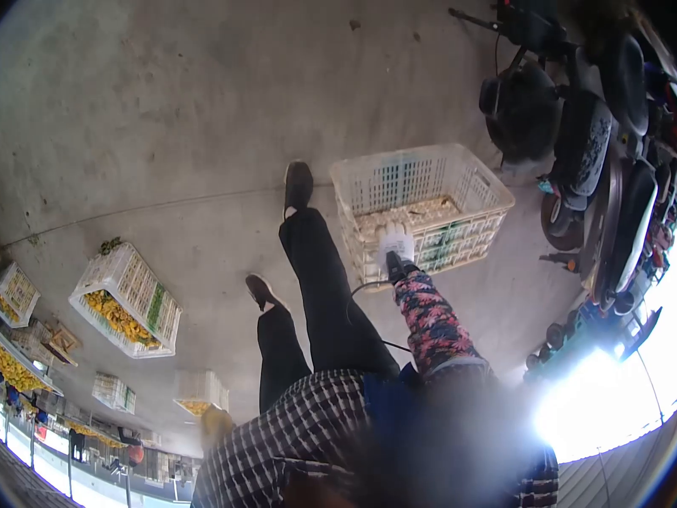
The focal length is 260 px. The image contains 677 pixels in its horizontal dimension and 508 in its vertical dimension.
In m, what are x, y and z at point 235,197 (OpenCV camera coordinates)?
(-0.374, -0.207, 0.883)

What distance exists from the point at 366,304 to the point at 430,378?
1261mm

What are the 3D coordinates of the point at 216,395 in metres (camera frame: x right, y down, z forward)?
(-0.926, 1.101, 1.643)

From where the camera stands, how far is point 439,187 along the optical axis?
101.8 centimetres

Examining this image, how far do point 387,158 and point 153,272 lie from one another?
1.142 meters

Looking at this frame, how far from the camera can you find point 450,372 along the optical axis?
0.849 ft

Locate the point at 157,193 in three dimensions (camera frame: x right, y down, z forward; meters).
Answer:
(-0.666, -0.222, 0.777)

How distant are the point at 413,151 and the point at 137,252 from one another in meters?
1.214

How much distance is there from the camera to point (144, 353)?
102.3 centimetres

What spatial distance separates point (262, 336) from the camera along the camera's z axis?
2.877 feet

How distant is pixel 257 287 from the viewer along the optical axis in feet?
3.730

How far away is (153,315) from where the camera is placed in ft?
3.064

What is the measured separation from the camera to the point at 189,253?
988mm

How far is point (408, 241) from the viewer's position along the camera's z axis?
59.2 centimetres

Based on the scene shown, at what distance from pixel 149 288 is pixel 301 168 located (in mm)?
861

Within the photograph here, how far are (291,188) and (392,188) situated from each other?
38.2 centimetres

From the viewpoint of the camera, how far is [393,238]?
58.7 centimetres

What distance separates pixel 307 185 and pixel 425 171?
0.458 meters

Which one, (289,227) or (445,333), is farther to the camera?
(289,227)
